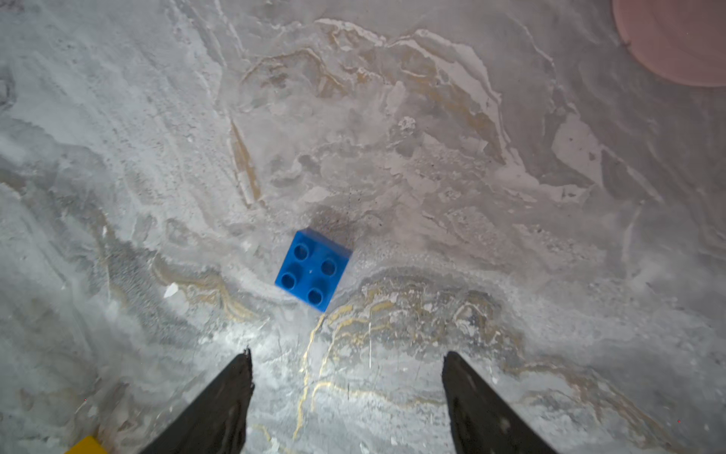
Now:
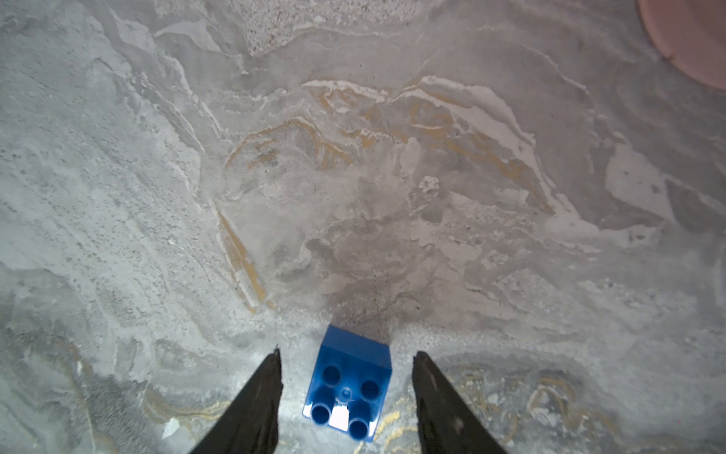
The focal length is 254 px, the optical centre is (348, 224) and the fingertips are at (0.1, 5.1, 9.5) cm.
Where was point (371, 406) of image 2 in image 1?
[327, 280]
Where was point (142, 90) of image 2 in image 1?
[181, 4]
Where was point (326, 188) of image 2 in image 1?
[322, 114]
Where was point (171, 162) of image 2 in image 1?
[197, 72]
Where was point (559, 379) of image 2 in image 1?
[483, 299]
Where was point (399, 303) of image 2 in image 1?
[366, 218]
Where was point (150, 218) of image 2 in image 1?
[174, 117]
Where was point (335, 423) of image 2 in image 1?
[298, 291]
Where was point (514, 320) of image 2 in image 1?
[456, 247]
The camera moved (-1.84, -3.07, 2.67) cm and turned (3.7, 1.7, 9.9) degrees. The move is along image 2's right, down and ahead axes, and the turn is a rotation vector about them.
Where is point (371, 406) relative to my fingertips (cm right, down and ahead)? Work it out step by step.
Match in image 1: (327, 280)
Lens distortion: small
With the camera's turn undone = (327, 280) rotated by (-3.7, -1.7, -9.9) degrees = (331, 301)
Disparity in y = 301 − 406 = -105 px
Pixels from centre = 301 − 224 = 77 px
Depth = (focal length × move down − pixels from centre × move ahead) ÷ disparity = (254 × (-3.07) − 77 × 2.67) ÷ (-105) = (-779.78 − 205.59) ÷ (-105) = -985.37 ÷ (-105) = 9.4 cm
Right of the camera ≈ 0.8 cm
Down from the camera ≈ 6.3 cm
From the fingertips = (right, down, depth) − fingertips = (0.8, 6.3, 9.4) − (0.1, 5.1, 9.5) = (0.7, 1.2, -0.1) cm
Would closing now pinch that exact spot? maybe
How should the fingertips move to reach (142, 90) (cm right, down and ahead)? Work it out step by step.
Match in image 1: (181, 4)
Lens distortion: small, but non-square pixels can throw off triangulation
Depth by eye ≈ 13.7 cm
Right of the camera ≈ -11.1 cm
Down from the camera ≈ -6.7 cm
From the fingertips = (right, down, depth) − fingertips = (-11.1, -6.7, 13.7) − (0.1, 5.1, 9.5) = (-11.2, -11.8, 4.2) cm
Would closing now pinch that exact spot? no
